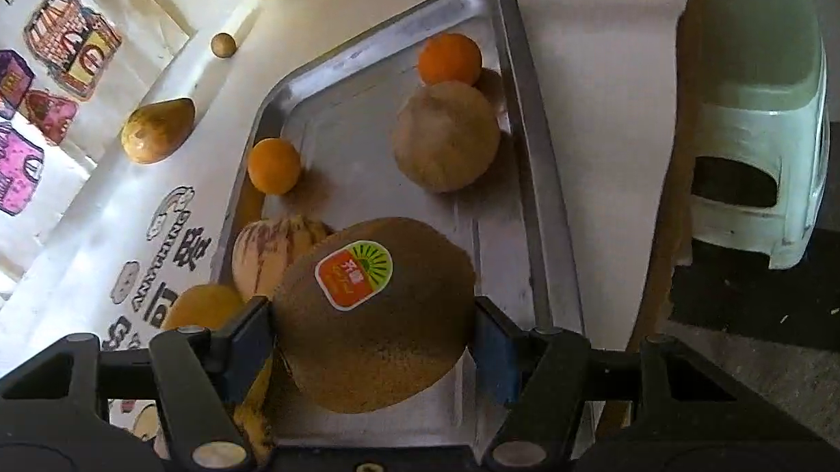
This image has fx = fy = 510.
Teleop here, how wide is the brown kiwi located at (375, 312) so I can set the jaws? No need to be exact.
Roughly 2 in.

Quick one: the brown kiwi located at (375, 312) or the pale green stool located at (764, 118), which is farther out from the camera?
The pale green stool.

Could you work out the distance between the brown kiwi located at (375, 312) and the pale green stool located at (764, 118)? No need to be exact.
Roughly 21 in.

